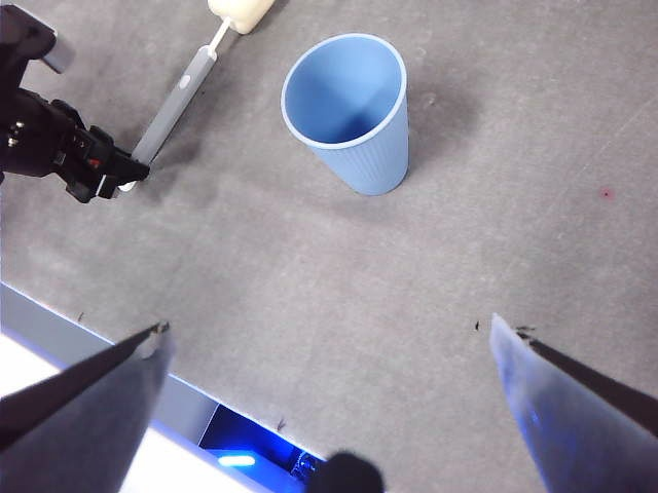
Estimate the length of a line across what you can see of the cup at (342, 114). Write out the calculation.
Physical span ~ 8.0 cm
Edges: (282, 114), (407, 114)
Apparent span = 407 - 282 = 125 px
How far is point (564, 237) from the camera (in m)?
0.333
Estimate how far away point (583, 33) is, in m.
0.375
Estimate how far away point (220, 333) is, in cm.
38.5
